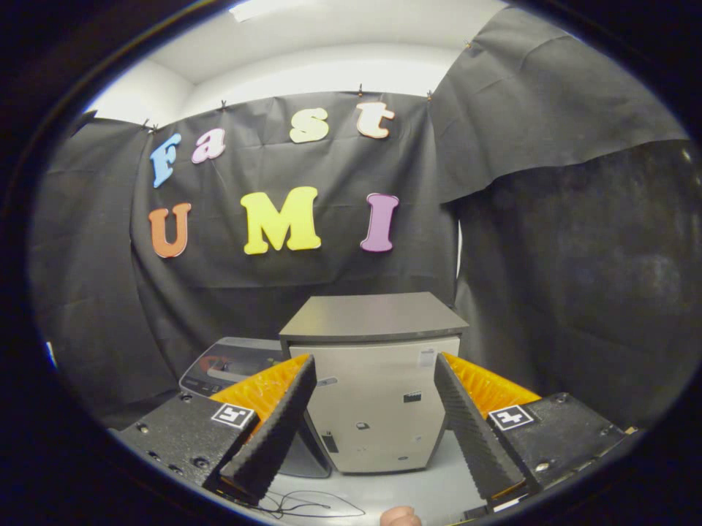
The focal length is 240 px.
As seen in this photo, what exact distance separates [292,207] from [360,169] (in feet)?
1.273

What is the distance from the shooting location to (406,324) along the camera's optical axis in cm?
49.5

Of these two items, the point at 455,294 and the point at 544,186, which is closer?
the point at 544,186

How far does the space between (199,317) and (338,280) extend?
0.814 metres

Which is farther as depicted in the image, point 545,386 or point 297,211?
point 297,211

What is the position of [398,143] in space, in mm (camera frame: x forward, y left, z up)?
(1070, -230, 724)

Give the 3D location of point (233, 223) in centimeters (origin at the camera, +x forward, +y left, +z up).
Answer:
(102.4, 57.3, 21.8)

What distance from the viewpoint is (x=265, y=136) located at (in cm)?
100.5

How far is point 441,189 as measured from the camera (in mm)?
1031

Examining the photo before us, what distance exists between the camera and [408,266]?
3.608 ft

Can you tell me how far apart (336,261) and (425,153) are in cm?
79.5

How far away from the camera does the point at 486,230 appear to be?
80.6 cm

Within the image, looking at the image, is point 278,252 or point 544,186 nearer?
point 544,186

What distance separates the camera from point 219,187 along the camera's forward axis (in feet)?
3.292

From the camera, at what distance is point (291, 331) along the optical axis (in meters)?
0.486

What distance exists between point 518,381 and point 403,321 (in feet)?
1.962

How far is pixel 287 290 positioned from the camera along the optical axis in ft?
3.501
